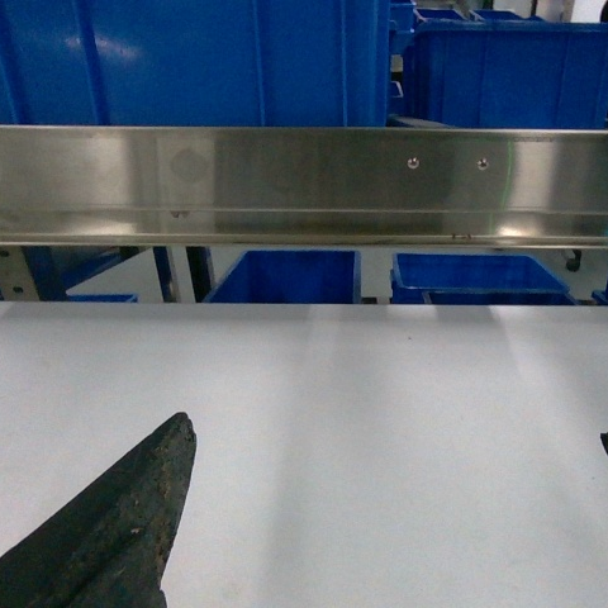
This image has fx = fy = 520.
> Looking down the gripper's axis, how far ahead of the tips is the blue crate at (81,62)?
36.1cm
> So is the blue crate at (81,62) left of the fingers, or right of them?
left
